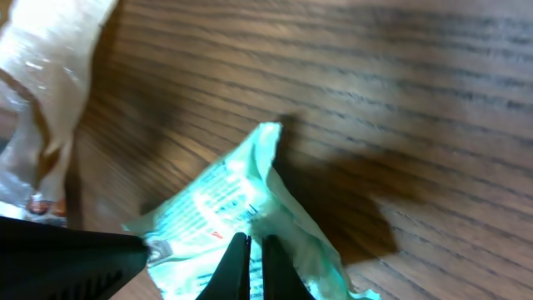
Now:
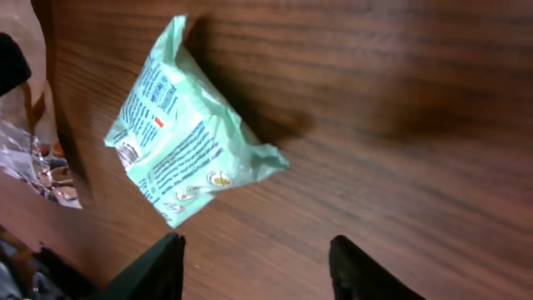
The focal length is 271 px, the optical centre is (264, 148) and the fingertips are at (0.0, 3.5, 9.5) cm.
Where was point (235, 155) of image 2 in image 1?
[325, 297]
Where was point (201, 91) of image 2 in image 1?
[293, 217]
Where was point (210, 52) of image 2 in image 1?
[293, 153]
